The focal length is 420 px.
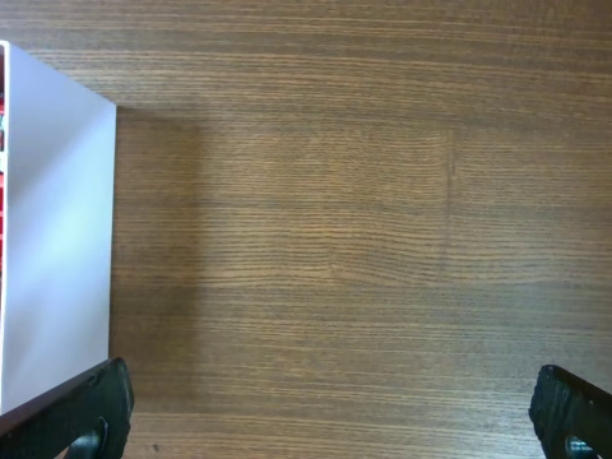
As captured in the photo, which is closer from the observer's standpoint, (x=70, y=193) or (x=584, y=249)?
(x=70, y=193)

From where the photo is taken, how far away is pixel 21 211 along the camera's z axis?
0.187 meters

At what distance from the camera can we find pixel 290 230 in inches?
10.61

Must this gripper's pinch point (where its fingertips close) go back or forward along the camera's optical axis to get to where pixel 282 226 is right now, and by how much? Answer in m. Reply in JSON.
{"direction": "forward", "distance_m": 0.175}

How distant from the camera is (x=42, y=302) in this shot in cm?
20.3

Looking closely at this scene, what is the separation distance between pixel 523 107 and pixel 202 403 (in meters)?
0.286

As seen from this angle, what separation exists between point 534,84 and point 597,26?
0.059 m

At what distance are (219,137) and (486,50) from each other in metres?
0.184

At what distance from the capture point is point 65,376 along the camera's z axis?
0.736 ft

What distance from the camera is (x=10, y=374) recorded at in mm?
183

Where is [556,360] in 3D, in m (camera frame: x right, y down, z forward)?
(0.167, 0.087, 0.262)

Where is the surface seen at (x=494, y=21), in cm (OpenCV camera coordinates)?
(12.5, -13.9, 26.3)

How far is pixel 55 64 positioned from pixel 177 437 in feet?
0.828

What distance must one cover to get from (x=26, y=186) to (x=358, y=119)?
183mm

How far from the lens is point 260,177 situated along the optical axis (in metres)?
0.270

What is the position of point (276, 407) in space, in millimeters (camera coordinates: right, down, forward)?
(-19, 115, 271)

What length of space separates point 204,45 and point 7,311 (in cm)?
18.7

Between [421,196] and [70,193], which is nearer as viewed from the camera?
[70,193]

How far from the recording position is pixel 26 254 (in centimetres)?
19.2

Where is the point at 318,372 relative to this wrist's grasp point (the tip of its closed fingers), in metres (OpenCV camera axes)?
(0.001, 0.059, 0.175)

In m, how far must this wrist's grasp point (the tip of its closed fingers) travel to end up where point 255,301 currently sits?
0.181

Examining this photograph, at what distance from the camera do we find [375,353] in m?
0.267

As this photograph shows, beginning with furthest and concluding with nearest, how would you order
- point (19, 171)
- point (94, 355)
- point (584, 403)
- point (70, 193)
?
point (94, 355)
point (70, 193)
point (19, 171)
point (584, 403)

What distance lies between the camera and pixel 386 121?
0.266 metres

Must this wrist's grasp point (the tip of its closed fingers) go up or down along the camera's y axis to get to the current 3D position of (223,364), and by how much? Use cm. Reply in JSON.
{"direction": "down", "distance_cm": 5.2}

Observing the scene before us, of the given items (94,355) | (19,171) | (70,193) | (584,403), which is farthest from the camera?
(94,355)

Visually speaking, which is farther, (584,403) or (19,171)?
(19,171)
